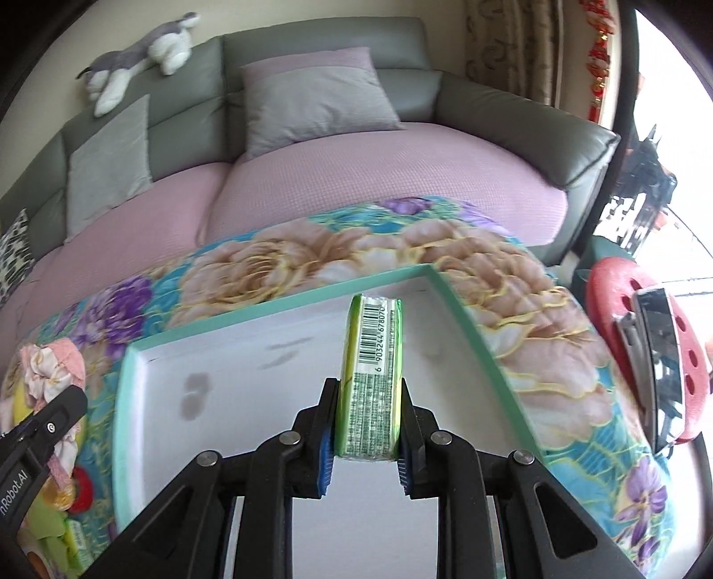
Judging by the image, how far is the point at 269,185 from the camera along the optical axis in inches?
16.95

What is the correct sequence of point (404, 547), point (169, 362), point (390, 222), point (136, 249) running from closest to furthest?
point (404, 547) < point (169, 362) < point (390, 222) < point (136, 249)

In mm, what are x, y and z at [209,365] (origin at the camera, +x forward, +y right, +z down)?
(205, -130, 43)

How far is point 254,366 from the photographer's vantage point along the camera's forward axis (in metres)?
0.203

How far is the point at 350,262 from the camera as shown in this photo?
275 mm

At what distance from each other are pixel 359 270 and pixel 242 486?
227mm

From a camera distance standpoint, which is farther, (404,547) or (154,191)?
(154,191)

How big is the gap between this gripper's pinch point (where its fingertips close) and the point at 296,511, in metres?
0.097

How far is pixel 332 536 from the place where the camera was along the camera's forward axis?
126mm

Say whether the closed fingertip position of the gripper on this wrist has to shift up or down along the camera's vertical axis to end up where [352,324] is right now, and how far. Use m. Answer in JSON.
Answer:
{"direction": "up", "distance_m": 0.033}

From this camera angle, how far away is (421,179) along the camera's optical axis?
1.357 feet

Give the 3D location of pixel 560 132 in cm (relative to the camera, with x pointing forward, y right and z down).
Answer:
(43.1, 49.8, -45.7)

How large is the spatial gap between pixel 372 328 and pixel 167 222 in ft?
1.702

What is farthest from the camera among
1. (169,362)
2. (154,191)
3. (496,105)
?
(496,105)

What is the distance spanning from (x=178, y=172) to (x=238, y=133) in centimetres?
22.8

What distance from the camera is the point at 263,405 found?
18.3cm

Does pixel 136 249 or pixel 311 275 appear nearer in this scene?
pixel 311 275

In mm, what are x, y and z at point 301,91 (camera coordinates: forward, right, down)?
(516, -154, -572)

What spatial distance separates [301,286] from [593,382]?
276 millimetres

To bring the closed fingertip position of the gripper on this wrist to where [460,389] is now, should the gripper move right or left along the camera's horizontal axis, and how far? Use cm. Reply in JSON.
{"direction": "right", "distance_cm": 6.8}

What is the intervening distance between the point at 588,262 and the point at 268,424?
3.203 feet

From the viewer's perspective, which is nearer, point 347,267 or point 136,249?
point 347,267

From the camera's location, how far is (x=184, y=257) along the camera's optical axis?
31.7cm

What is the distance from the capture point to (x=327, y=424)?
0.086 meters

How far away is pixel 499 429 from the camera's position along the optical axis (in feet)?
0.511

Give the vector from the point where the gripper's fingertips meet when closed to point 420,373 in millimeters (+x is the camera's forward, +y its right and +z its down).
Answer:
(62, 41, 6)

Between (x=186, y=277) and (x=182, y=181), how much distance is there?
495 mm
